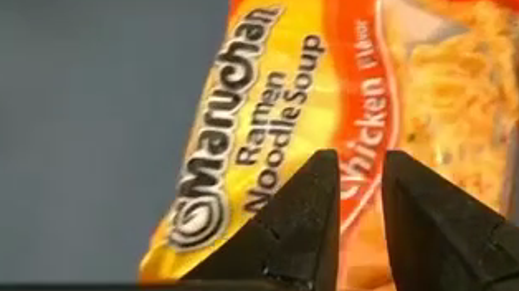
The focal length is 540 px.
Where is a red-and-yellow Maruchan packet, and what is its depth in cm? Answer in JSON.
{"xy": [376, 50], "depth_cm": 18.8}
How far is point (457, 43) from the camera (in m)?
0.185
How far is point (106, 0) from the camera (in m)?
0.254
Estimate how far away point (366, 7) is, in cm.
19.6
